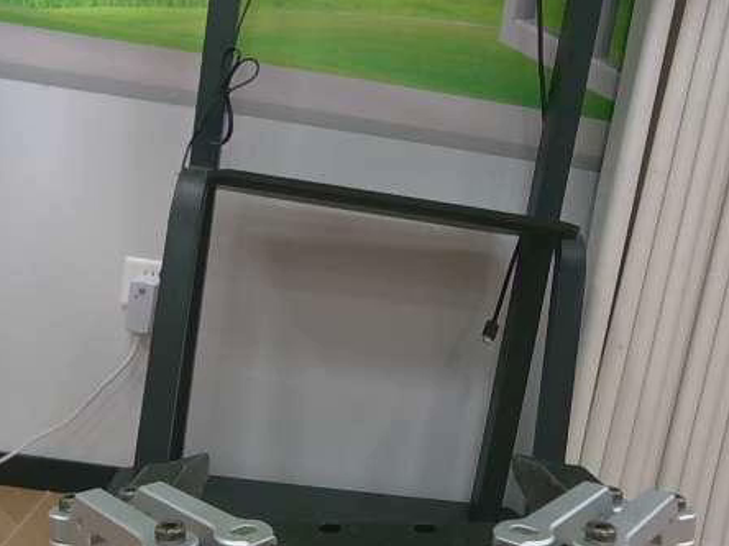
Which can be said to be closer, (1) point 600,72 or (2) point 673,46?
(2) point 673,46

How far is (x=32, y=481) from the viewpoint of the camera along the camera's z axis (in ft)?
3.465

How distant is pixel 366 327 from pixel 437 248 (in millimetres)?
180

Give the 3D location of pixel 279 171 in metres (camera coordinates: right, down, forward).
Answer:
(-0.141, -0.166, 1.063)

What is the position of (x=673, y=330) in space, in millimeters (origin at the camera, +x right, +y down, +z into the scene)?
(471, 89, 1001)

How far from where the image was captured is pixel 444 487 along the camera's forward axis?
3.765 ft

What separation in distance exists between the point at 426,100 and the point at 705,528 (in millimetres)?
817

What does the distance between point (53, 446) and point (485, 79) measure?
3.158 feet

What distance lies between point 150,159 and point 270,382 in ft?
1.386

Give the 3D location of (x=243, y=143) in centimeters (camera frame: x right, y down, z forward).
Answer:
(-20.0, -21.1, 105.7)

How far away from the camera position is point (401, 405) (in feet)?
3.693

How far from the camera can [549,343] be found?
881 millimetres

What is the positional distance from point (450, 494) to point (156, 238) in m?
0.687

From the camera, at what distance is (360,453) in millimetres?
1125

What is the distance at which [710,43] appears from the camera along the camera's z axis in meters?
0.969

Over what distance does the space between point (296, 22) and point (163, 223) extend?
1.274 feet

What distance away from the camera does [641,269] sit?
99.2 centimetres

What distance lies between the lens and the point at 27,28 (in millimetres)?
1004

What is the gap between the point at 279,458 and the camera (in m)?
1.111

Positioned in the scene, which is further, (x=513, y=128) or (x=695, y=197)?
(x=513, y=128)
